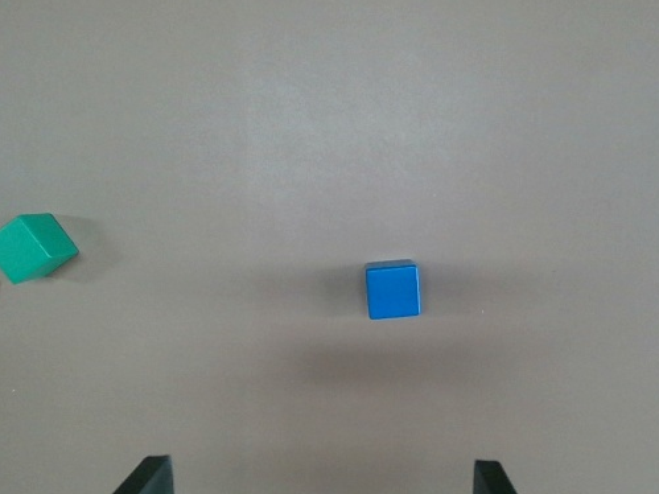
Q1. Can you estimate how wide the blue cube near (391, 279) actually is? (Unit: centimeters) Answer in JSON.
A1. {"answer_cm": 5.0}

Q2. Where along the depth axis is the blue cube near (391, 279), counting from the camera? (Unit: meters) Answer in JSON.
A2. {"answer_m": 0.488}

